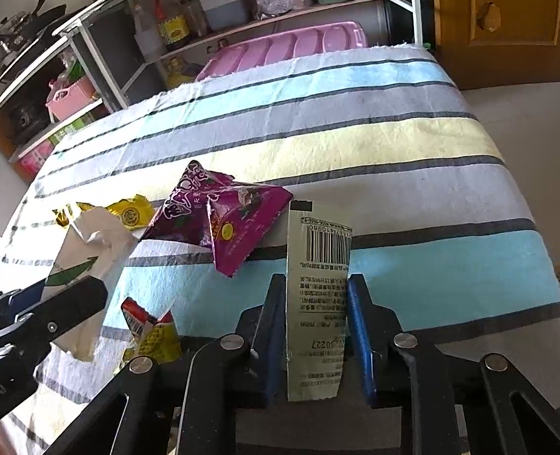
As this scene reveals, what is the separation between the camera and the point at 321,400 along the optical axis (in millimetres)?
110

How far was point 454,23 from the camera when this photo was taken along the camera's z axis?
0.741 meters

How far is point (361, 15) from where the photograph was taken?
93.4cm

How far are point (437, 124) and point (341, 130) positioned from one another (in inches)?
2.76

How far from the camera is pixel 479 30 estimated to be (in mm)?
738

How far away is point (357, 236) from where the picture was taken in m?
0.151

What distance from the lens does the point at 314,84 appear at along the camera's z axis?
0.256 m

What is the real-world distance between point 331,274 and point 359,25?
97.8 cm

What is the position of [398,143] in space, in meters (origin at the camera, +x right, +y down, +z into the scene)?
(0.076, -0.055, 0.181)

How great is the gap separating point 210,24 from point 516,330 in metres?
1.211

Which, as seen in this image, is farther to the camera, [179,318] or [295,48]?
[295,48]

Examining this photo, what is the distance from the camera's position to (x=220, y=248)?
0.148m

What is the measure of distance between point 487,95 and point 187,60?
1222 mm

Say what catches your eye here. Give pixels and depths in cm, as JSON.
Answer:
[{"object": "green sachet", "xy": [318, 297], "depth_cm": 11.6}]

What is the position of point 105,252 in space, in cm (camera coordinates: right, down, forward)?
(-10.3, 1.6, 15.6)

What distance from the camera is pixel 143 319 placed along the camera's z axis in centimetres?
13.4

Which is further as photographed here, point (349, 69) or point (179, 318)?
point (349, 69)

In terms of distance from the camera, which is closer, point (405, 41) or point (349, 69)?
point (349, 69)
